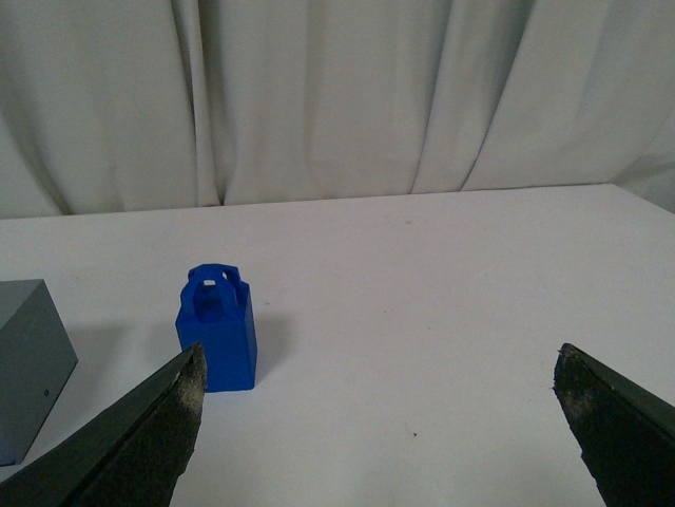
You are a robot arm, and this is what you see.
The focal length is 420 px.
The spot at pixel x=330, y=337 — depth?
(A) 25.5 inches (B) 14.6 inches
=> (B)
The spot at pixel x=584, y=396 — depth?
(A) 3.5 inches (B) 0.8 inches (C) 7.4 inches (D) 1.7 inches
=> (A)
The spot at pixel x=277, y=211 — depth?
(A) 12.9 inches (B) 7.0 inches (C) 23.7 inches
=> (C)
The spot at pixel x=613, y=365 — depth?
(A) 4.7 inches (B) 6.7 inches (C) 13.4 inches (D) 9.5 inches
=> (C)
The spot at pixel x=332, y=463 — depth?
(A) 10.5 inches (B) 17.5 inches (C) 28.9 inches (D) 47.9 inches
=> (A)
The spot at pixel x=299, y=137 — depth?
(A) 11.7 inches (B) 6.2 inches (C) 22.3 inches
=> (C)
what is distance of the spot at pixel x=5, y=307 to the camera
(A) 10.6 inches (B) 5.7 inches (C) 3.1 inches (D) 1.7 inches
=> (A)
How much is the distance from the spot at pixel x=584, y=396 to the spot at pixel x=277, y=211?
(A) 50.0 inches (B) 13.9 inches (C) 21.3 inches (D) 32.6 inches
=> (C)
